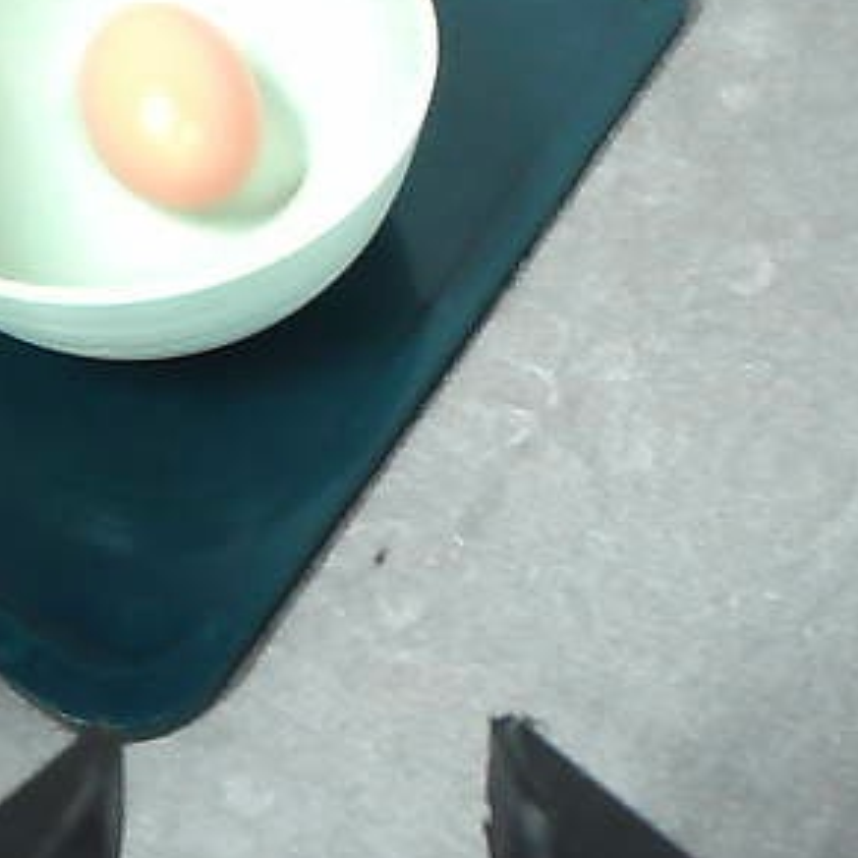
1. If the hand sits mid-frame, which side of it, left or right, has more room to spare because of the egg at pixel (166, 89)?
Right.
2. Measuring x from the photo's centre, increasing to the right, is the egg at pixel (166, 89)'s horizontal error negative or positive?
Negative.
